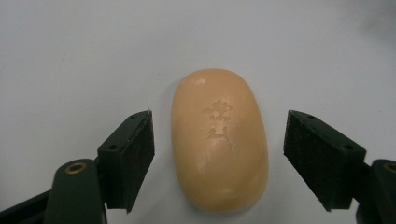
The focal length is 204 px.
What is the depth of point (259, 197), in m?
0.116
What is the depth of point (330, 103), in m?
0.156
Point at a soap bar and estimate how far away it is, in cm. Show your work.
Location: (218, 140)
Edge pixels: (208, 69), (229, 211)
Apparent size = √((229 − 208)² + (211 − 69)²) = 144 px
Real size ≈ 9.0 cm
Distance from the camera = focal length × real size ÷ apparent size = 204 × 9.0 ÷ 144 = 12.8 cm
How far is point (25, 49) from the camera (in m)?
0.168
